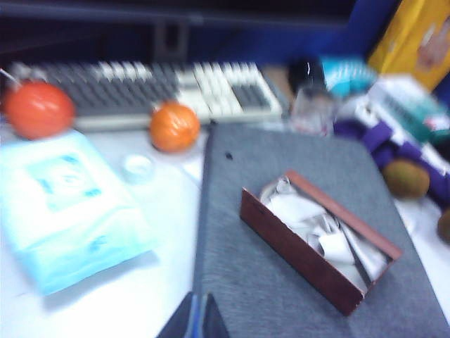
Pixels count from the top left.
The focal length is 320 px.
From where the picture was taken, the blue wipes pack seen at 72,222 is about 326 mm away.
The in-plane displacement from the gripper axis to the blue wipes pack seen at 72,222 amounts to 154 mm left and 125 mm down.
